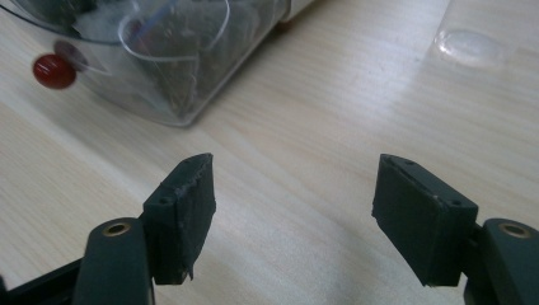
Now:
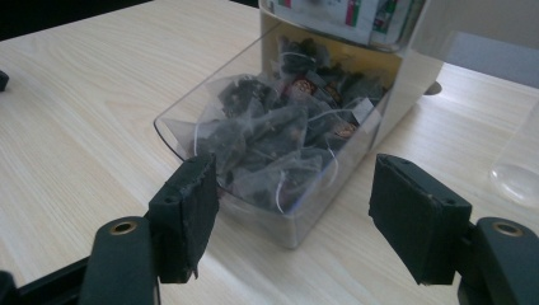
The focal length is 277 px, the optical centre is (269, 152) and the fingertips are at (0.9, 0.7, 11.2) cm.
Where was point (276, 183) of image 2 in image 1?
[125, 18]
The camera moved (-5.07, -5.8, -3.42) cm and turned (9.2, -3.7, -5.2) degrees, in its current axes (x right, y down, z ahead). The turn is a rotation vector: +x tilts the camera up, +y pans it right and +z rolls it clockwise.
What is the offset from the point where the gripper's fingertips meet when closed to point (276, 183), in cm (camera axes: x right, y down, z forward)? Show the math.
In image 1: (125, 18)
Lens distortion: small
Without the rotation = (125, 18) rotated by (-9.2, 3.7, 5.2) degrees = (165, 62)
Parallax in y = 62 - 183 = -121 px
Pixels from centre = 62 - 152 = -90 px
Depth = (focal length · move down - pixels from centre · move ahead) / parallax = (277 · (-5.8) - (-90) · (-3.42)) / (-121) = (-1606.6 - 307.8) / (-121) = -1914.4 / (-121) = 15.8 cm
Right of the camera = (x - centre x) · depth / focal length = (276 - 269) · 15.8 / 277 = 0.4 cm
Down from the camera = (y - centre y) · depth / focal length = (183 - 152) · 15.8 / 277 = 1.8 cm
Offset = (right, down, depth) - fingertips = (0.4, 1.8, 15.8) - (0.9, 0.7, 11.2) = (-0.5, 1.1, 4.6) cm
Between the fingers? no
